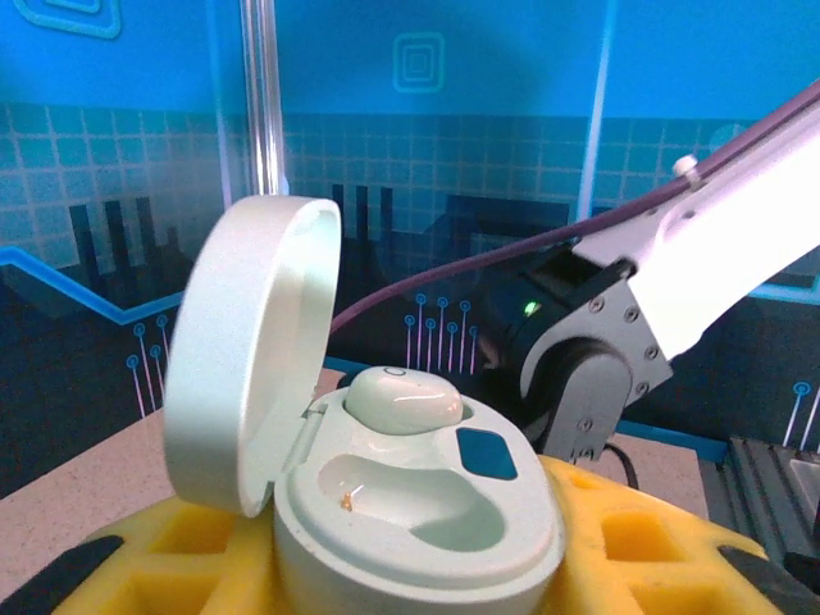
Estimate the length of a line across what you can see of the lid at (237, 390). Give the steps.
True size ≈ 3.9 cm
Endpoints: (212, 505), (282, 196)
Apparent size = sqrt((282 - 212)^2 + (505 - 196)^2) = 317 px
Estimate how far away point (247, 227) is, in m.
0.057
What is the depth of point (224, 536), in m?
0.067
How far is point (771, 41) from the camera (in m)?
0.534
